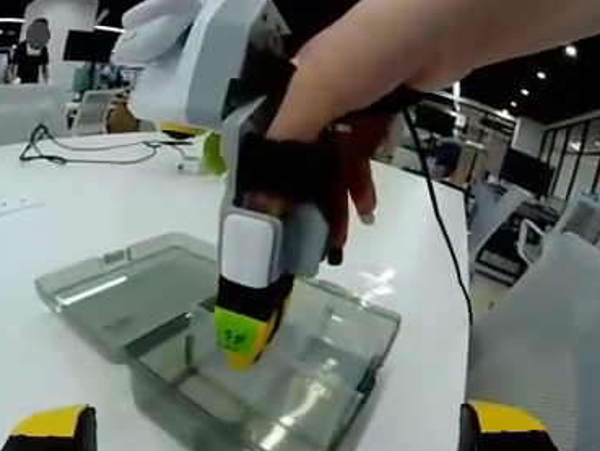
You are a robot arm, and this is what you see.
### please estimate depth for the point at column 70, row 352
18.4cm.

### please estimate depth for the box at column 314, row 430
18.1cm.

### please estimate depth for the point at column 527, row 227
203.3cm.

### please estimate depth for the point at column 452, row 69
12.2cm.

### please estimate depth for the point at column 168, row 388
13.5cm.

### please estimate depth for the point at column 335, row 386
22.3cm.

